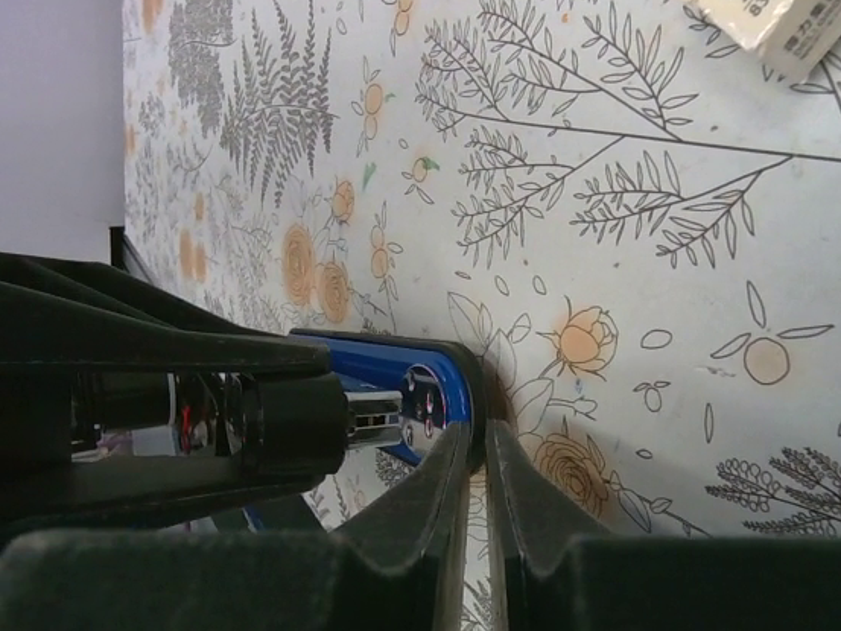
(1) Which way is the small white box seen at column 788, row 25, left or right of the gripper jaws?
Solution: right
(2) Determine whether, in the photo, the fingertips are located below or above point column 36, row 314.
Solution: below
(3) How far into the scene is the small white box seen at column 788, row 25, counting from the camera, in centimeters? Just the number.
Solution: 9.1
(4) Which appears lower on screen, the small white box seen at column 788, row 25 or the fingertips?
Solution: the fingertips
